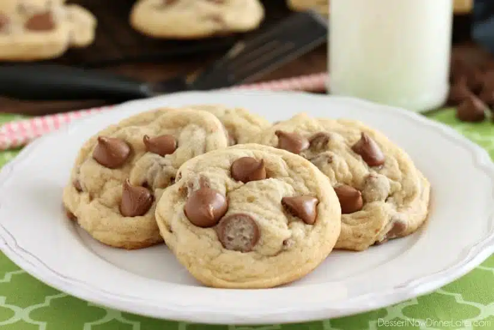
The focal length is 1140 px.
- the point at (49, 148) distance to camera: 0.528 metres
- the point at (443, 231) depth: 0.449 metres
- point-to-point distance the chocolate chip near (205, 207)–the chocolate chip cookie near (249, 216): 0.016 metres
